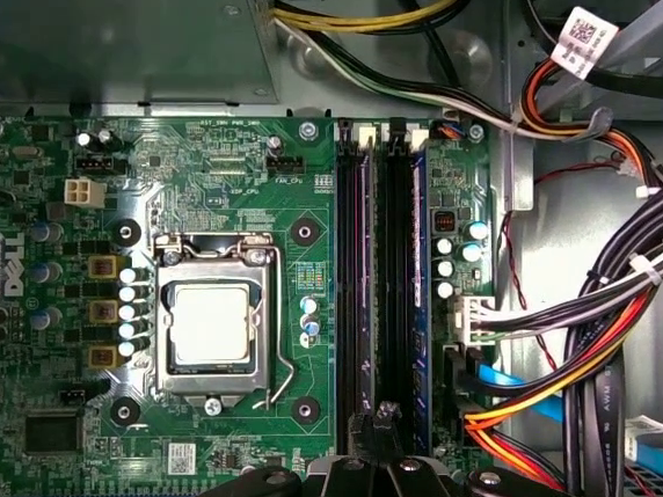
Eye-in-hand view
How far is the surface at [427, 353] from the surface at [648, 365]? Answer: About 13 cm, straight-line.
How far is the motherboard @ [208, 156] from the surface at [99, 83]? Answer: About 5 cm, straight-line.
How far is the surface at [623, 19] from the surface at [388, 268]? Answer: About 16 cm, straight-line.
